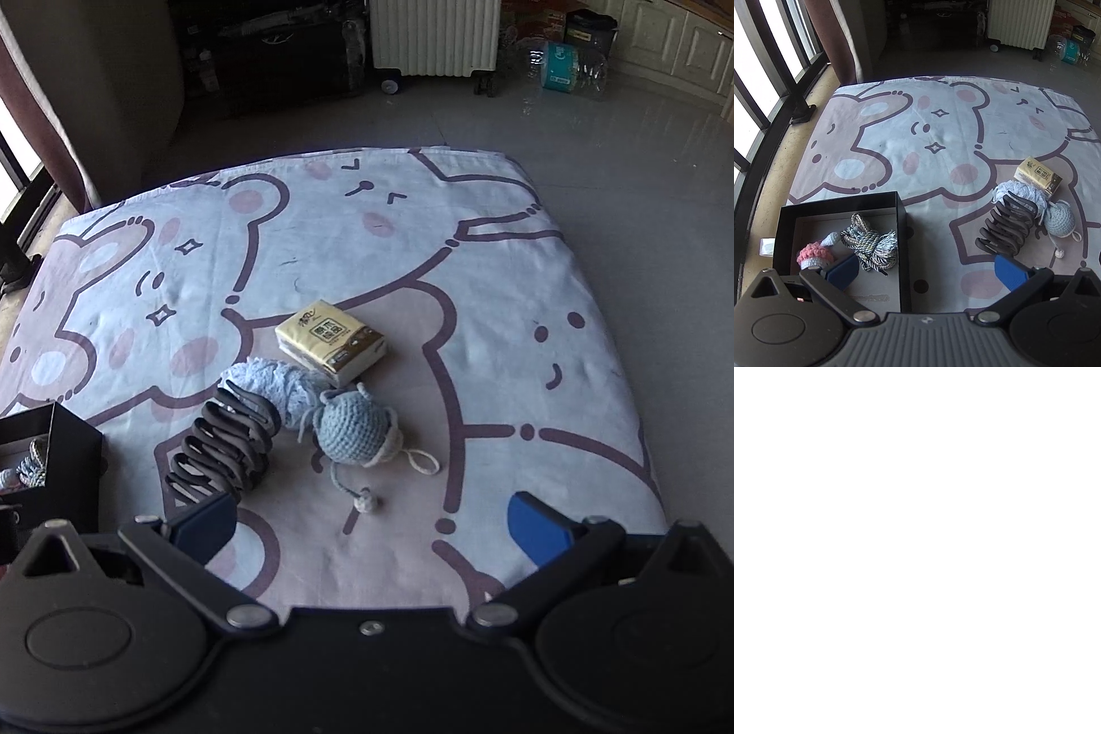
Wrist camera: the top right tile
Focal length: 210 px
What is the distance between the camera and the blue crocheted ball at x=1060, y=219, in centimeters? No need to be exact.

About 25 cm

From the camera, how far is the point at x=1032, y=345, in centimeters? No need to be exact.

About 4 cm

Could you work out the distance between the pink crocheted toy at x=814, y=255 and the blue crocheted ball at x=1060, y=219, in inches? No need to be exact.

About 14 in

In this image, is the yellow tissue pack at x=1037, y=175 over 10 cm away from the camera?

Yes

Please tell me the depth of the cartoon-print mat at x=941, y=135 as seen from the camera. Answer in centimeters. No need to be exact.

About 40 cm

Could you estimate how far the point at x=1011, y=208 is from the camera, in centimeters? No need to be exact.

About 27 cm

